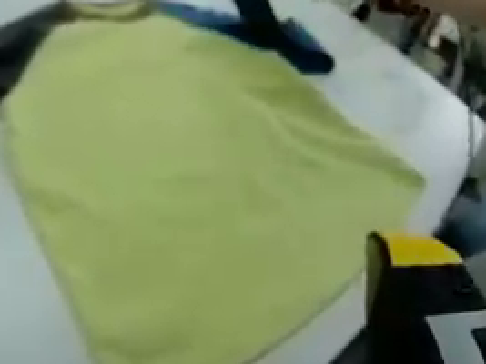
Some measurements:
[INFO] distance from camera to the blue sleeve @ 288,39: 53.2 centimeters
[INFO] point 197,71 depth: 41.0 centimeters
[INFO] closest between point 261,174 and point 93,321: point 93,321
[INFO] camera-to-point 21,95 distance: 28.4 centimeters
